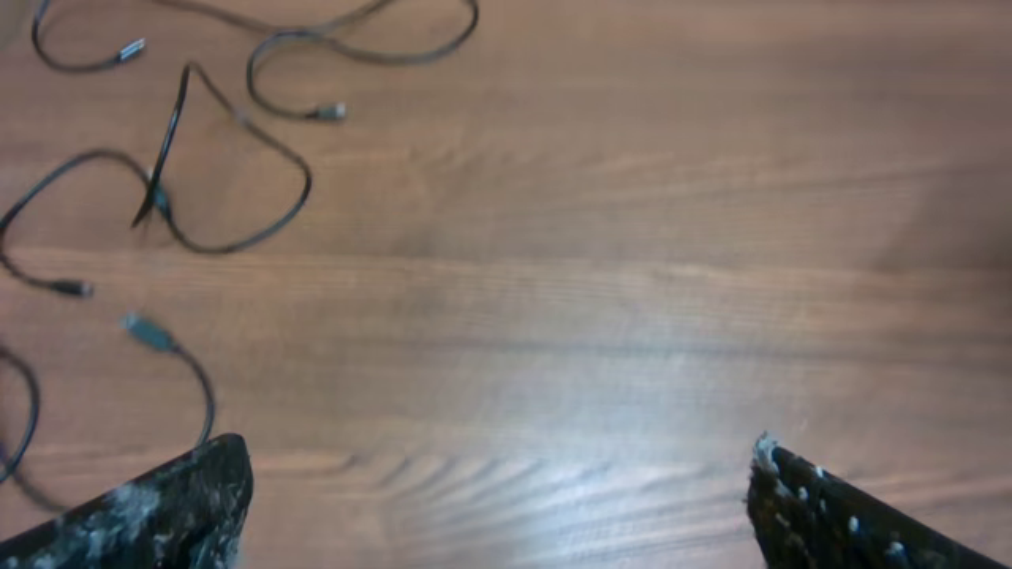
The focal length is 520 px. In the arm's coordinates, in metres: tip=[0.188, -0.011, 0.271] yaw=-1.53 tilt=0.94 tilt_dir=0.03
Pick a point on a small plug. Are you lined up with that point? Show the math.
Small plug: pixel (149, 332)
Spot straight below the gripper: (498, 531)
Gap right in the image: about -0.279 m
Gap up in the image: about 0.139 m
Image right, in the arm's axes = (cos(yaw), sin(yaw)) = (cos(-1.53), sin(-1.53)) = (0.041, -0.999)
Image up, in the arm's axes = (-sin(yaw), cos(yaw)) = (0.999, 0.041)
Move = gap right * image right + gap up * image up = -0.279 * (0.041, -0.999) + 0.139 * (0.999, 0.041) = (0.127, 0.284) m
Goal = tip + move = (0.188, -0.011) + (0.127, 0.284) = (0.315, 0.273) m
Length of the move = sqrt(0.127^2 + 0.284^2) = 0.311 m
Lined up (within 0.02 m)? 0.311 >= 0.02, so no
